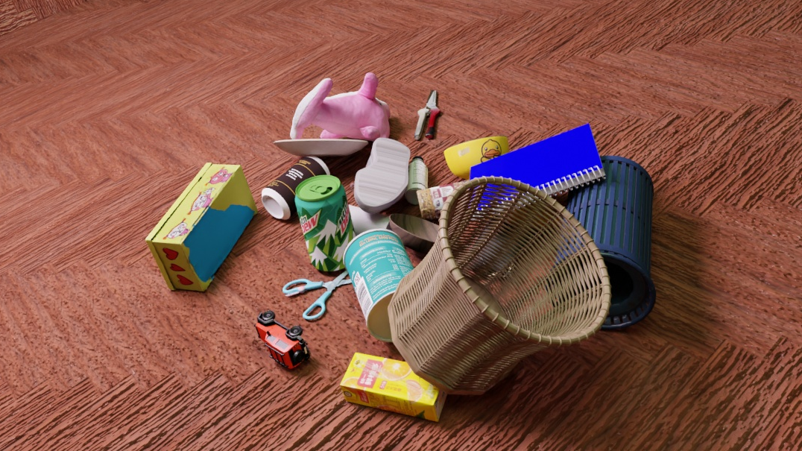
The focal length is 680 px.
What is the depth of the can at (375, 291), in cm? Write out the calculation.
Opposite edges: (354, 237), (391, 341)
True span ≈ 16.4 cm
Span in the image = √((391 - 354)² + (341 - 237)²) = 110 px
Distance from the camera = focal length × true span / span in the image = 680 × 16.4 / 110 = 101.4 cm
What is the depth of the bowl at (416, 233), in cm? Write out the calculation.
Opposite edges: (388, 223), (435, 240)
True span ≈ 8.2 cm
Span in the image = √((435 - 388)² + (240 - 223)²) = 50 px
Distance from the camera = focal length × true span / span in the image = 680 × 8.2 / 50 = 111.5 cm
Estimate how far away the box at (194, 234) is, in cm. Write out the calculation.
Opposite edges: (245, 176), (164, 280)
True span ≈ 23.2 cm
Span in the image = √((245 - 164)² + (280 - 176)²) = 132 px
Distance from the camera = focal length × true span / span in the image = 680 × 23.2 / 132 = 119.5 cm
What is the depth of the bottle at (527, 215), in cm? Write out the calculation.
Opposite edges: (481, 210), (561, 216)
True span ≈ 13.3 cm
Span in the image = √((561 - 481)² + (216 - 210)²) = 80 px
Distance from the camera = focal length × true span / span in the image = 680 × 13.3 / 80 = 113.0 cm
